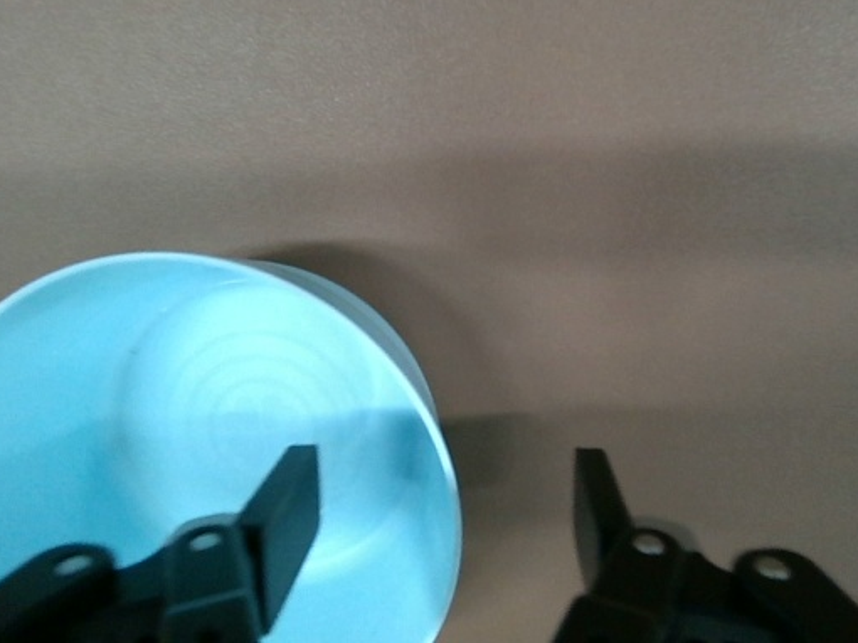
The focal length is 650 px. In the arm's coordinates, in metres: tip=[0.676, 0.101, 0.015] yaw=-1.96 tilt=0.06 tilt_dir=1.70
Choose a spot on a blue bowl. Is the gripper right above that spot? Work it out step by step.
Blue bowl: at (155, 409)
Spot straight below the gripper: (450, 478)
Gap right in the picture ≈ -0.083 m
Gap up in the picture ≈ 0.012 m
Picture right, in the arm's axes = (cos(yaw), sin(yaw)) = (cos(-1.96), sin(-1.96)) = (-0.379, -0.925)
Picture up, in the arm's axes = (-sin(yaw), cos(yaw)) = (0.925, -0.379)
Move = gap right · picture right + gap up · picture up = -0.083 · (-0.379, -0.925) + 0.012 · (0.925, -0.379) = (0.043, 0.072) m
New position = tip + move = (0.676, 0.101) + (0.043, 0.072) = (0.719, 0.173) m
Length of the move = √(0.043² + 0.072²) = 0.084 m
Lined up (within 0.02 m)? 0.084 ≥ 0.02, so no
